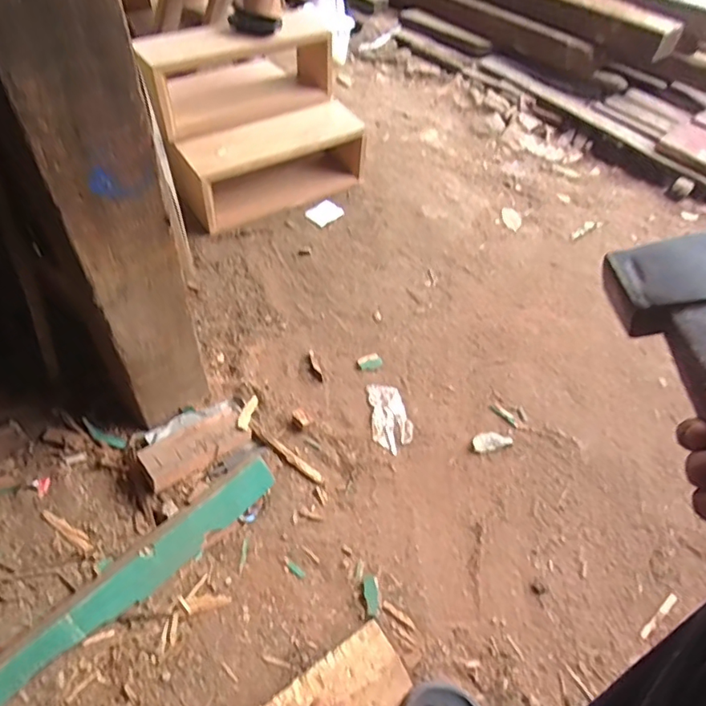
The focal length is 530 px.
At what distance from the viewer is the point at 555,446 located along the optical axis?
86.8 centimetres

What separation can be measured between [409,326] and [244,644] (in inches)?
23.97

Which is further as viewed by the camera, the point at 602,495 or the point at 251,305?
the point at 251,305

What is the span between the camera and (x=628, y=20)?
1539mm

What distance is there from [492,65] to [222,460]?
5.021ft

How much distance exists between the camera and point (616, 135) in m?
1.520

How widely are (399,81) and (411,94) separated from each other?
0.082 meters

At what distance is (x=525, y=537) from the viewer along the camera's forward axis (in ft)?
2.519

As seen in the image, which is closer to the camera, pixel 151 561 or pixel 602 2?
pixel 151 561

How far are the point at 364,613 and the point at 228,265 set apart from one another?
28.74 inches

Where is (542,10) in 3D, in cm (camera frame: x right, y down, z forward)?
(58.4, -105.5, 162.6)

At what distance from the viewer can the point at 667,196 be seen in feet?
4.512

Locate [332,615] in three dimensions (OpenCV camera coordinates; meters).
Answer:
(-0.026, 0.337, 0.679)

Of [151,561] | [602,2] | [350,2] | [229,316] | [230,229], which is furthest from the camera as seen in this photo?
[350,2]

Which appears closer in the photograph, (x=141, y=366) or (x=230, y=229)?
(x=141, y=366)

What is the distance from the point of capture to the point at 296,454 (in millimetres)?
826

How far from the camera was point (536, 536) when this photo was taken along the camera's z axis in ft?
2.530

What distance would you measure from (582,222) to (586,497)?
76.3 centimetres

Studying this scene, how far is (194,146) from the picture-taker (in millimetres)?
1064

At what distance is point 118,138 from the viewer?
1.651ft

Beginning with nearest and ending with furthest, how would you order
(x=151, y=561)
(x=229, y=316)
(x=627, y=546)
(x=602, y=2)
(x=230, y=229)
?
(x=151, y=561) < (x=627, y=546) < (x=229, y=316) < (x=230, y=229) < (x=602, y=2)

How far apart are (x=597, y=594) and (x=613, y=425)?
0.296 metres

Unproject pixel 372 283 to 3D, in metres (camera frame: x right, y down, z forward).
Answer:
(0.041, -0.144, 1.096)
